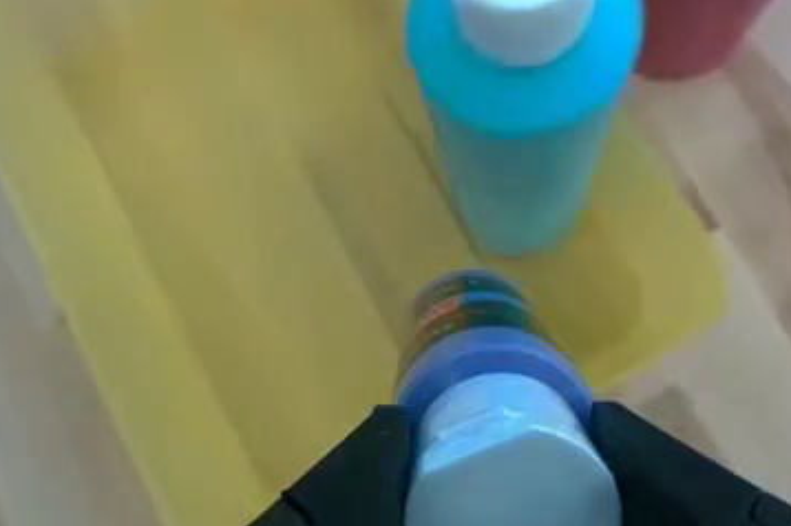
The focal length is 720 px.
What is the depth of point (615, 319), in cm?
27.5
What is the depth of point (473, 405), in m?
0.093
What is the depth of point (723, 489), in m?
0.078
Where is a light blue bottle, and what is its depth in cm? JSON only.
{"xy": [522, 12], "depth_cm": 12.2}
